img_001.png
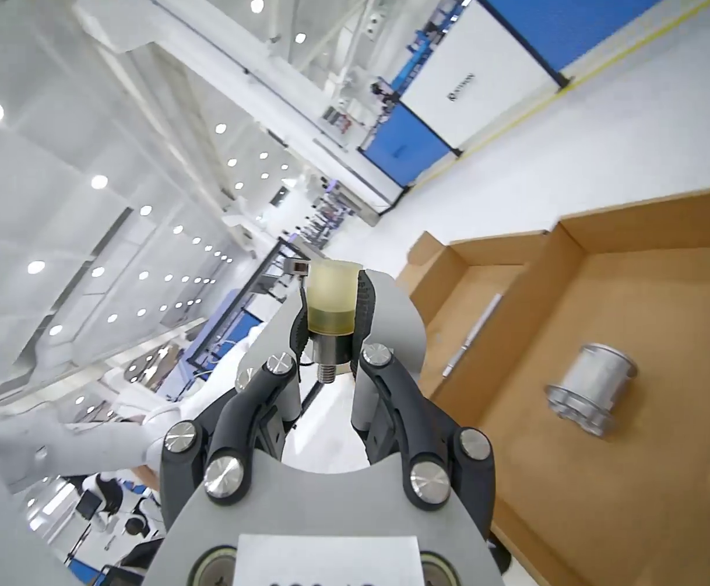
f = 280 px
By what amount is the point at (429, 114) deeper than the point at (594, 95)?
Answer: 1634 millimeters
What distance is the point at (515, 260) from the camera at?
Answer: 446 millimeters
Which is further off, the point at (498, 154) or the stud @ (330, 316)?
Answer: The point at (498, 154)
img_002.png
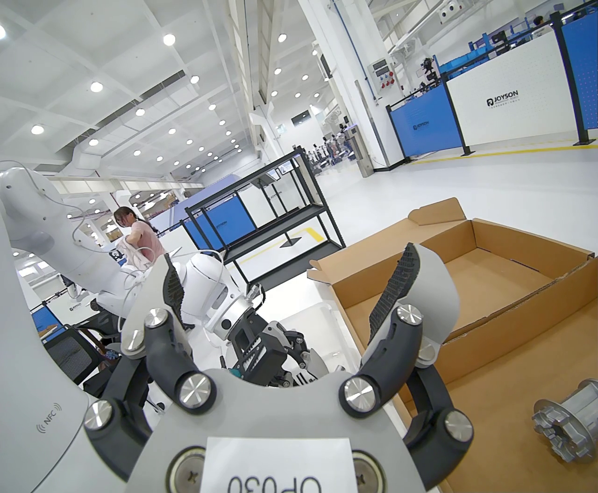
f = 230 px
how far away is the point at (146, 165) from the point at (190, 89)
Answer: 2318 millimeters
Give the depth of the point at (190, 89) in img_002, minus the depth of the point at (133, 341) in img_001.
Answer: -1007 millimeters
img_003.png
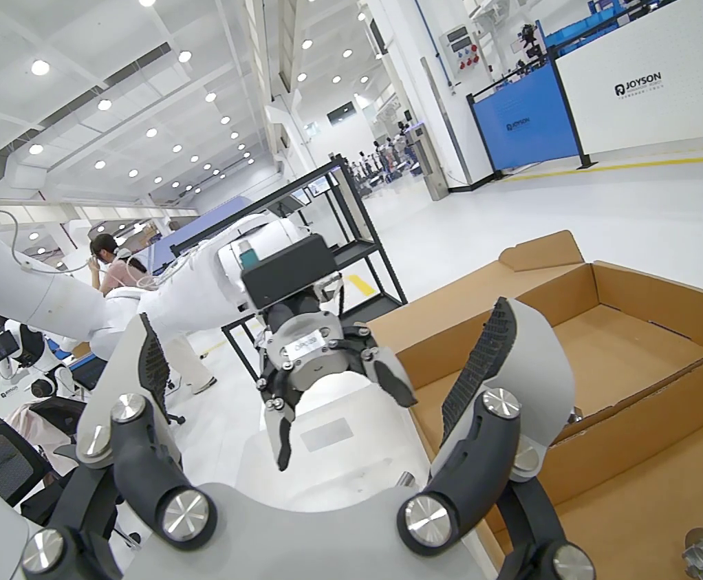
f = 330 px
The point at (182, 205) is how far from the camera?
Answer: 5753 millimeters
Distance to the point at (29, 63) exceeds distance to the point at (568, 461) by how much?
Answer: 2826 millimeters
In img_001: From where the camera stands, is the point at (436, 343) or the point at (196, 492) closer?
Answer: The point at (196, 492)
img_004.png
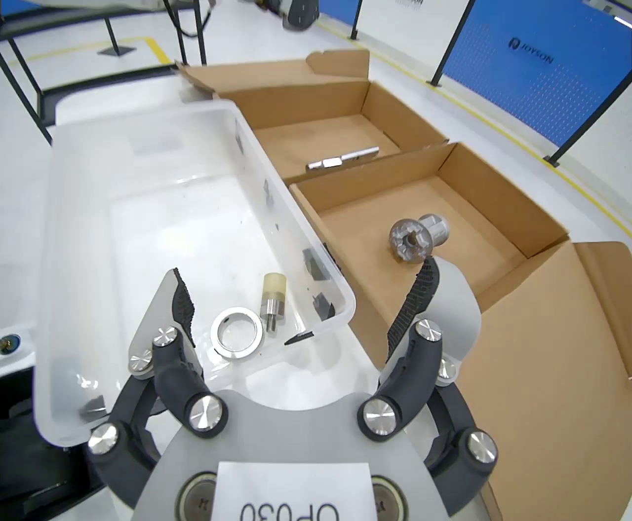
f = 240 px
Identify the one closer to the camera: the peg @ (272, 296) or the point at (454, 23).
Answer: The peg @ (272, 296)
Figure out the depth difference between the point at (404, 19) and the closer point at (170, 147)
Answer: 2284 millimeters
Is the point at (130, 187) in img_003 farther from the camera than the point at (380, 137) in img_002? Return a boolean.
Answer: True
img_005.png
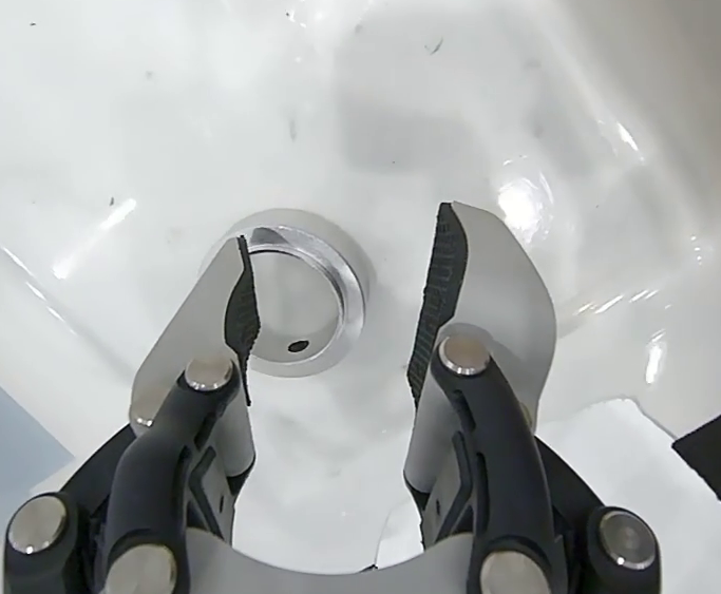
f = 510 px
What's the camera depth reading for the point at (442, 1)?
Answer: 114 millimeters
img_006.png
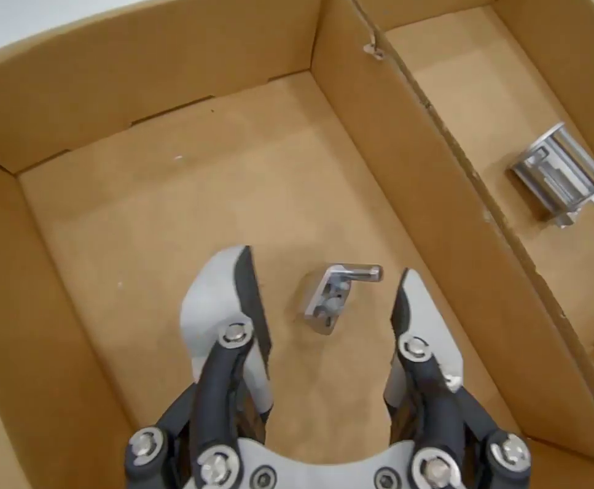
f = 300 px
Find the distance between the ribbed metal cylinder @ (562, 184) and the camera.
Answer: 188 millimeters
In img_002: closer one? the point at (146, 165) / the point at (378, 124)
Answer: The point at (378, 124)
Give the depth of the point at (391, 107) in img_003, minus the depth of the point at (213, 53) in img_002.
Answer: 1502 millimeters
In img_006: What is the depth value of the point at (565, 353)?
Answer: 127 millimeters
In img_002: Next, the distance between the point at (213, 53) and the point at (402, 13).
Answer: 4058 millimeters
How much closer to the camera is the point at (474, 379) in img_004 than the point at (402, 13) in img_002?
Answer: 4183 millimeters
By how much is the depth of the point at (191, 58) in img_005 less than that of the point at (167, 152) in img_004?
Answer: 173 millimeters
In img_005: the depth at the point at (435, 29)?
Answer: 117 millimeters
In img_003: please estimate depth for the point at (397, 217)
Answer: 5014 millimeters
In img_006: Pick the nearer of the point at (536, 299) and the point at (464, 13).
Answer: The point at (536, 299)
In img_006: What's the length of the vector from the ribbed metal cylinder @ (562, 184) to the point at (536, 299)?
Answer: 110 millimeters
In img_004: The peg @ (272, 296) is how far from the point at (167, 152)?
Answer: 229 millimeters
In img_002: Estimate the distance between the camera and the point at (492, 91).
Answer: 2456 millimeters
